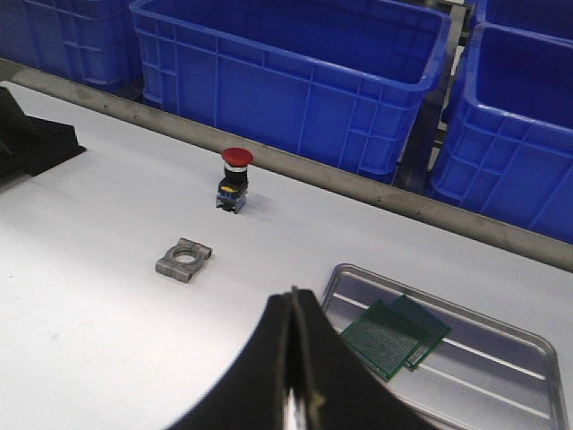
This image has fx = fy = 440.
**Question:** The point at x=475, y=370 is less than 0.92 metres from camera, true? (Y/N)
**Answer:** Y.

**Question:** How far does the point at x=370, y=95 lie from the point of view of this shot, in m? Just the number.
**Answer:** 0.546

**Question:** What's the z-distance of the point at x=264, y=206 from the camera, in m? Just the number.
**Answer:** 0.581

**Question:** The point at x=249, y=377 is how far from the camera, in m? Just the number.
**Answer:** 0.076

